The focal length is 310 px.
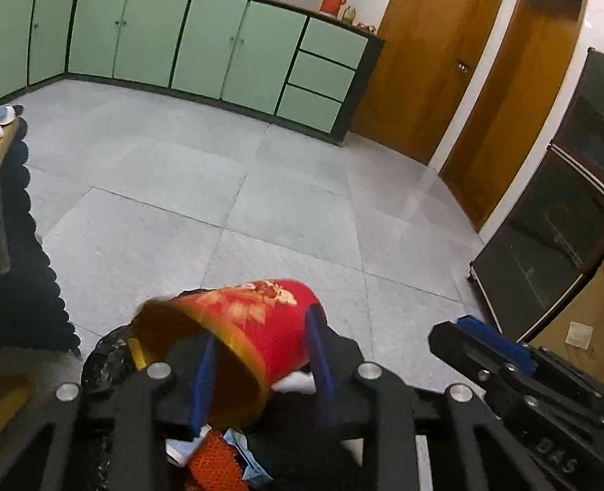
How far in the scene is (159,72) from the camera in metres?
1.642

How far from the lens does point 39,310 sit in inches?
15.07

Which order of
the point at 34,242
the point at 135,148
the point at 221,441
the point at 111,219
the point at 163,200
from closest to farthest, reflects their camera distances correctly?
the point at 34,242 < the point at 221,441 < the point at 111,219 < the point at 163,200 < the point at 135,148

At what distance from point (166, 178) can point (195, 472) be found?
993mm

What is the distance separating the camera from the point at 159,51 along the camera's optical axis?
1.548m

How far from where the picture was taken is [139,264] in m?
0.735

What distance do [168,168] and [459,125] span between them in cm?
231.2

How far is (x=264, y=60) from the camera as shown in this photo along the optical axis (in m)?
1.625

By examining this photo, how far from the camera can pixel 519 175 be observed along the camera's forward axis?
5.098 feet

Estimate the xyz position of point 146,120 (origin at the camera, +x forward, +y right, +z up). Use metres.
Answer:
(1.379, -0.795, 0.655)

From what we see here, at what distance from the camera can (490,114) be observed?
2.051m

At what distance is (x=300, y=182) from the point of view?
139.2 cm

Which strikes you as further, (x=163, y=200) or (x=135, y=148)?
(x=135, y=148)

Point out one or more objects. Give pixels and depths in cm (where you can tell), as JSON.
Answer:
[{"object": "black-bagged trash bin", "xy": [98, 362], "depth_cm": 25.5}, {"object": "red paper cup", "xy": [249, 307], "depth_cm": 11.6}, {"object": "dark glass cabinet", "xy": [566, 236]}, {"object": "cardboard box", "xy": [591, 327]}]

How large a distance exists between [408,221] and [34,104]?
223.7cm

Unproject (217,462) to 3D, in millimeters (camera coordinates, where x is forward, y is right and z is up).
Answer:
(377, -119, -334)

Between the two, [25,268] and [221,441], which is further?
[221,441]

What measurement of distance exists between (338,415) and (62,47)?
257.5 centimetres
